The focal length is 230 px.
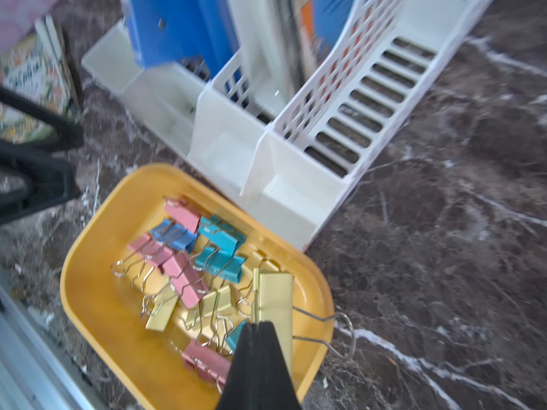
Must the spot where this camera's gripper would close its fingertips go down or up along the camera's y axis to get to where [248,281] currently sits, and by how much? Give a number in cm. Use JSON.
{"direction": "down", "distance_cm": 2.9}

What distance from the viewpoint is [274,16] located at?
191mm

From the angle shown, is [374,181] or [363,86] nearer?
[374,181]

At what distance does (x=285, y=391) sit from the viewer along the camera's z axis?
0.062 metres

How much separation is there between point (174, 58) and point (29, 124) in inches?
12.39

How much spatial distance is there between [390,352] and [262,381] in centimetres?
21.9

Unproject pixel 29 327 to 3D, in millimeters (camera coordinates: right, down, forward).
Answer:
(-306, 144, 260)

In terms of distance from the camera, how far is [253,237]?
0.253 m

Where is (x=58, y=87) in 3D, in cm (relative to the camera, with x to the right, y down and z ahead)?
(-35.8, -18.2, 35.1)

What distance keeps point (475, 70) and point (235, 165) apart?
31.6cm

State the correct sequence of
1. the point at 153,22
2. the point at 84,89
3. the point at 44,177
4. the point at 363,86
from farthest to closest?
1. the point at 84,89
2. the point at 363,86
3. the point at 153,22
4. the point at 44,177

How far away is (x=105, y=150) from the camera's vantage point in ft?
1.065

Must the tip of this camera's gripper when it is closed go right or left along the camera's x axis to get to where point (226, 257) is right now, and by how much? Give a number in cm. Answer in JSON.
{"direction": "left", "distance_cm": 4.6}

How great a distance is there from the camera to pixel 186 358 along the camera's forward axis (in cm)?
21.8

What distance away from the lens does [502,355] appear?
0.736ft

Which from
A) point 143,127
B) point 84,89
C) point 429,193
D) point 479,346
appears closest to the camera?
point 479,346

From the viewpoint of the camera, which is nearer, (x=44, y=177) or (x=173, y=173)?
(x=44, y=177)

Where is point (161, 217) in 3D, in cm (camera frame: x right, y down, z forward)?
(-14.2, 1.5, 27.8)

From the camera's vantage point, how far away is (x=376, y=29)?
0.274 metres

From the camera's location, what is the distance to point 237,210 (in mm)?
213

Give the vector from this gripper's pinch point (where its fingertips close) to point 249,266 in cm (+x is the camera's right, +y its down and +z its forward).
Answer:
(-2.1, 1.3, 16.1)

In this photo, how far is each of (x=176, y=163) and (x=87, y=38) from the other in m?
0.328

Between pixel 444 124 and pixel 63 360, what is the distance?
52.0cm

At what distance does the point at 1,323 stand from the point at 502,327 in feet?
1.840

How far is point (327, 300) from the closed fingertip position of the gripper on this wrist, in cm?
10.6

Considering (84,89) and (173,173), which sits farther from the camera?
(84,89)

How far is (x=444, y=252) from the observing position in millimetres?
252
